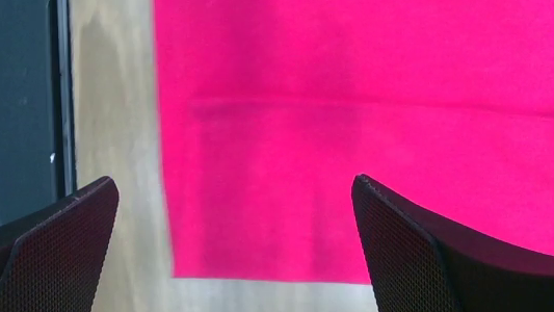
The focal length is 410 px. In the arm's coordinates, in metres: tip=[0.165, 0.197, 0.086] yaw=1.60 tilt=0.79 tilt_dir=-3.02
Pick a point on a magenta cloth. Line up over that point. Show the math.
Magenta cloth: at (380, 30)
Going straight down, the gripper lands at: (249, 156)
Error right in the picture ≈ 0.069 m
Error up in the picture ≈ 0.067 m
Picture right, in the arm's axes = (cos(yaw), sin(yaw)) = (cos(1.60), sin(1.60)) = (-0.029, 1.000)
Picture up, in the arm's axes = (-sin(yaw), cos(yaw)) = (-1.000, -0.029)
Move = error right · picture right + error up · picture up = 0.069 · (-0.029, 1.000) + 0.067 · (-1.000, -0.029) = (-0.069, 0.067) m
Target = tip + move = (0.165, 0.197) + (-0.069, 0.067) = (0.096, 0.264) m
Length of the move = √((-0.069)² + 0.067²) = 0.096 m
Lined up already (within 0.02 m)? 0.096 ≥ 0.02, so no
